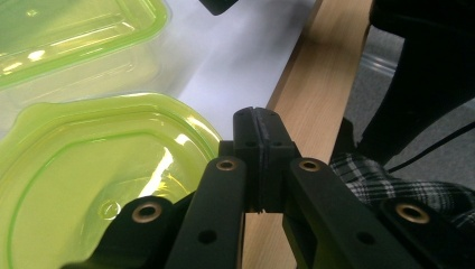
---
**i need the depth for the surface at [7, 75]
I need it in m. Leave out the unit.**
0.189

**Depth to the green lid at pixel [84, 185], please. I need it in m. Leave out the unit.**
0.150

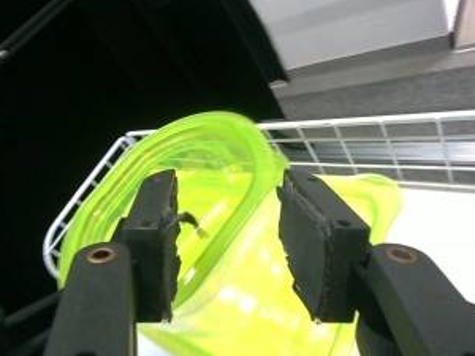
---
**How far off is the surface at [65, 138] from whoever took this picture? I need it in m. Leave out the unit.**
1.126

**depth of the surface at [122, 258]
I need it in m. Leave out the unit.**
0.067

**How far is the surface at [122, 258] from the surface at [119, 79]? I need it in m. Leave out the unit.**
1.317

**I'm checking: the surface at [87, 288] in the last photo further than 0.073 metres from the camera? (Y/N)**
N.

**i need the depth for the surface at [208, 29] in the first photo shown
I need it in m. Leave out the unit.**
0.232

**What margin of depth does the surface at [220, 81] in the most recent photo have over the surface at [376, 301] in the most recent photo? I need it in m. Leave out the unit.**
1.391

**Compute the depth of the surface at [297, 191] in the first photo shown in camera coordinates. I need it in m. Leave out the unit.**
0.071

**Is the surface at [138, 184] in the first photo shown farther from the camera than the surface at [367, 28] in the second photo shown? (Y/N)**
N.

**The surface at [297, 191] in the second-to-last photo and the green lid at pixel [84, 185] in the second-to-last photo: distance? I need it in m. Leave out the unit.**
0.139

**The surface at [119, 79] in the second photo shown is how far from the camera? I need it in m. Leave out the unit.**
1.254

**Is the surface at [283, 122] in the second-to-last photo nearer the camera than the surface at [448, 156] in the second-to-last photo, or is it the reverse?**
surface at [283, 122] in the second-to-last photo

